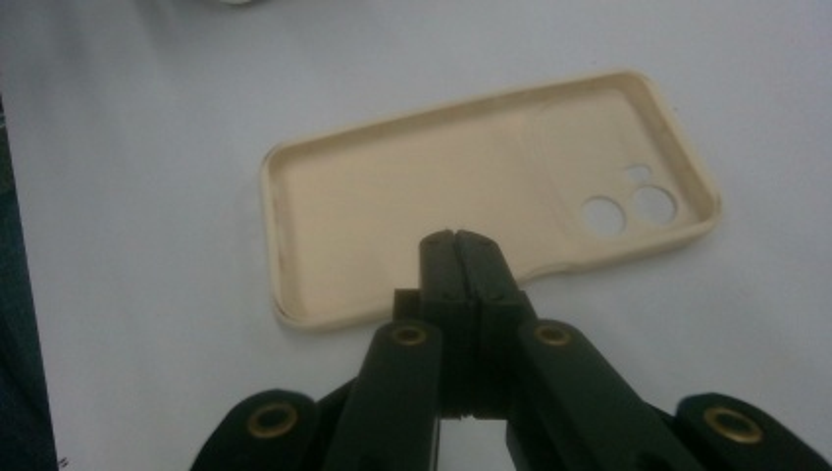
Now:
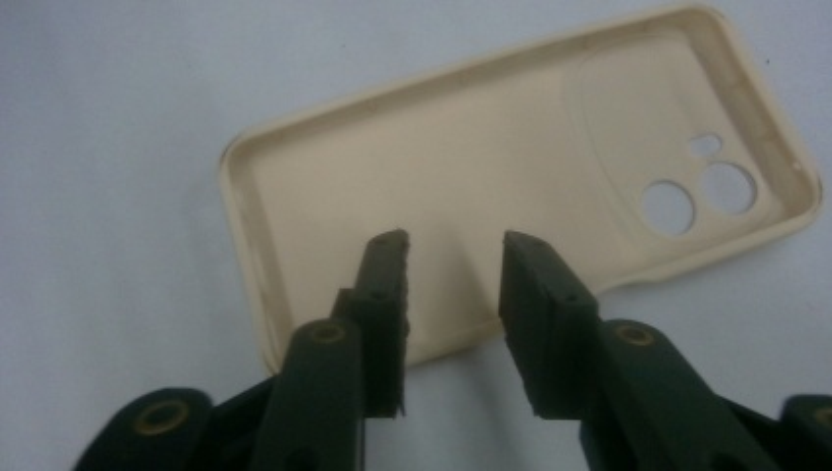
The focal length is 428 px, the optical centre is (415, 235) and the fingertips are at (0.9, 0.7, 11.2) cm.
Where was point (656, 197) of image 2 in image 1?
[594, 208]
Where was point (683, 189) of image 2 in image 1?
[617, 204]
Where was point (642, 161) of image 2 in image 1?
[584, 186]
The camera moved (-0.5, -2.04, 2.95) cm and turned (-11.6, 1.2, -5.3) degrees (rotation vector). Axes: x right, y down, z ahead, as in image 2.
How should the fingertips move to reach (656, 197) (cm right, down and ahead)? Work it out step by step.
Match in image 1: (594, 208)
Lens distortion: small
Without the rotation = (594, 208) rotated by (11.6, -1.2, 5.3) degrees = (595, 136)
Parallax in x = 595 − 656 = -61 px
Pixels from centre = 595 − 415 = 180 px
Depth = (focal length × move right − pixels from centre × move ahead) / parallax = (428 × (-0.5) − 180 × 2.95) / (-61) = (-214 − 531) / (-61) = -745 / (-61) = 12.2 cm
Right of the camera = (x − centre x) × depth / focal length = (656 − 415) × 12.2 / 428 = 6.9 cm
Down from the camera = (y − centre y) × depth / focal length = (197 − 235) × 12.2 / 428 = -1.1 cm
From the fingertips = (right, down, depth) − fingertips = (6.9, -1.1, 12.2) − (0.9, 0.7, 11.2) = (6.0, -1.8, 1.0) cm
Would the fingertips close on that exact spot? no
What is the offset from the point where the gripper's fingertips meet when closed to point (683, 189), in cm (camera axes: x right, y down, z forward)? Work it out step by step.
Match in image 1: (617, 204)
Lens distortion: small
Without the rotation = (617, 204) rotated by (11.6, -1.2, 5.3) degrees = (618, 134)
Parallax in x = 618 − 683 = -65 px
Pixels from centre = 618 − 415 = 203 px
Depth = (focal length × move right − pixels from centre × move ahead) / parallax = (428 × (-0.5) − 203 × 2.95) / (-65) = (-214 − 598.85) / (-65) = -812.85 / (-65) = 12.5 cm
Right of the camera = (x − centre x) × depth / focal length = (683 − 415) × 12.5 / 428 = 7.8 cm
Down from the camera = (y − centre y) × depth / focal length = (189 − 235) × 12.5 / 428 = -1.3 cm
From the fingertips = (right, down, depth) − fingertips = (7.8, -1.3, 12.5) − (0.9, 0.7, 11.2) = (6.9, -2.0, 1.3) cm
Would the fingertips close on that exact spot? no
